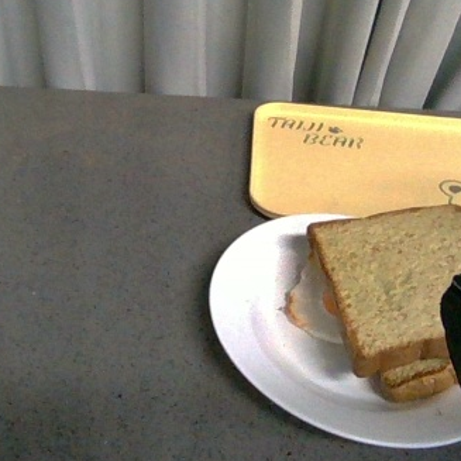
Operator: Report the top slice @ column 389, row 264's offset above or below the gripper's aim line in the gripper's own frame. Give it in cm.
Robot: 16.9 cm down.
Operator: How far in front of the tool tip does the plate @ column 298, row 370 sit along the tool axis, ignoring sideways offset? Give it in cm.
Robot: 17.4 cm.
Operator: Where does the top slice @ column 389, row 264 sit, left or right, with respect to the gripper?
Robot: Right.
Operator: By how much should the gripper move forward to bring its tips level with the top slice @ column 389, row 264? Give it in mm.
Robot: 212 mm.
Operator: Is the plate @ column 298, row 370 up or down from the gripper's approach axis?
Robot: Down.
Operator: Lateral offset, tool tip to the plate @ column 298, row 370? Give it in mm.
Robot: 80 mm right.
